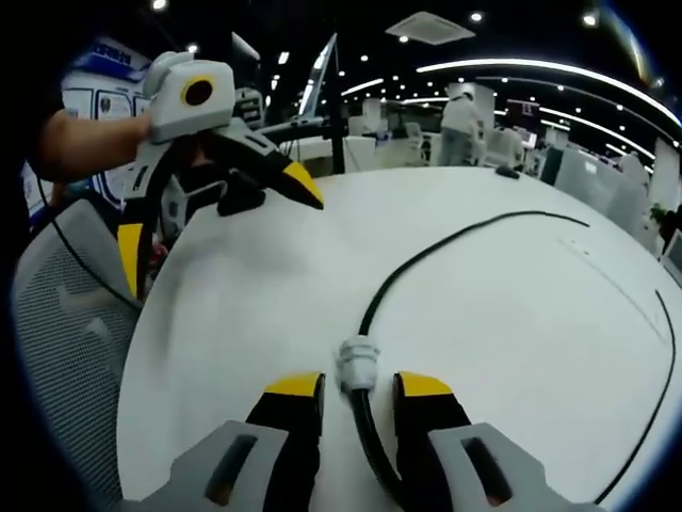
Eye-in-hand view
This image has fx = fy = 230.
How far is it from pixel 491,368 over to pixel 484,211, in centimeters?
Roughly 30.1 cm
Could you estimate how far pixel 471,262 is from the camera, in centimeters?
Roughly 21.2 cm
is pixel 460,147 closer than 200 cm to the camera
Nope
Which one is less deep in the scene, pixel 338,104 or pixel 315,92?
Pixel 315,92
How far is pixel 484,211 from me, looking through this camera, in centimeters?
Roughly 33.1 cm
